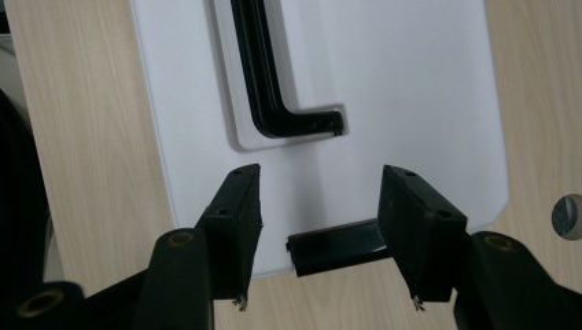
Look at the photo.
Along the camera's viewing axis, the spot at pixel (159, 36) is 5.6in out.
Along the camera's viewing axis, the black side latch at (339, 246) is 5.8in out.
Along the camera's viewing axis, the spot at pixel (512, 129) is 12.2in out.
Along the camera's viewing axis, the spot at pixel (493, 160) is 6.1in out.
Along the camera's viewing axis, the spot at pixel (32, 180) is 13.3in out.
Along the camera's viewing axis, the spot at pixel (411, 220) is 3.2in out.
